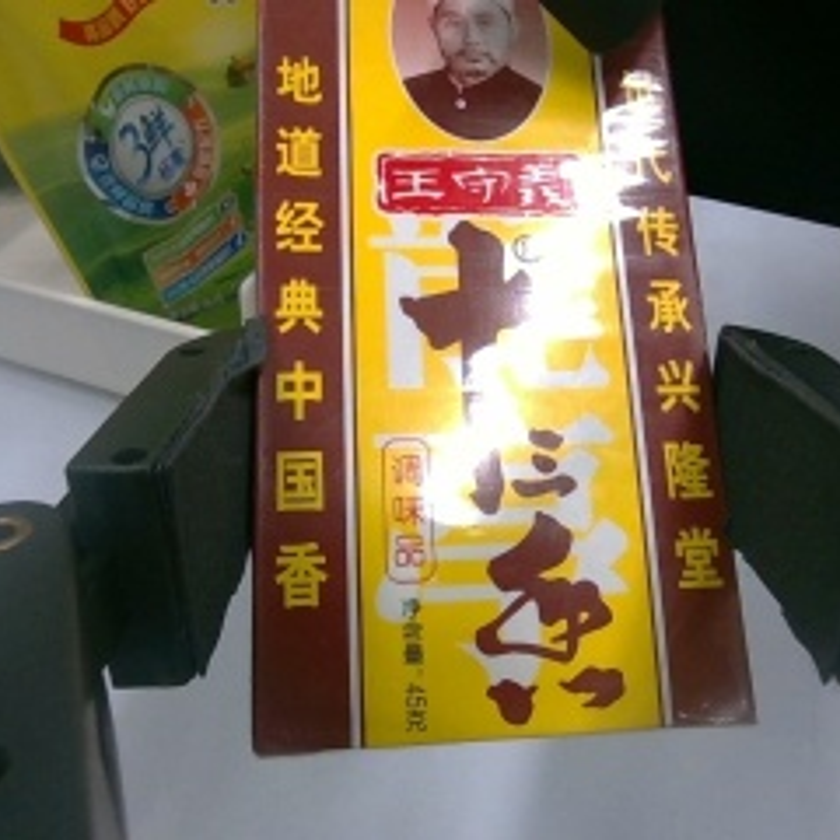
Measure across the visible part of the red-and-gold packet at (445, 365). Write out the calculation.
Real size ≈ 5.2 cm
Opposite edges: (263, 378), (706, 348)
Size in pixels = √((706 − 263)² + (378 − 348)²) = 444 px
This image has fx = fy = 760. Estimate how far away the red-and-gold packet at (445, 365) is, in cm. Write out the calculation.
Distance from the camera = focal length × real size / size in pixels = 760 × 5.2 / 444 = 8.9 cm
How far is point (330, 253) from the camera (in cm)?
8.9
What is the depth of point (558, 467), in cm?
8.5
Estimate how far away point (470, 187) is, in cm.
9.3
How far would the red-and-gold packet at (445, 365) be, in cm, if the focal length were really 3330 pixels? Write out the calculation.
Distance from the camera = focal length × real size / size in pixels = 3330 × 5.2 / 444 = 39.0 cm
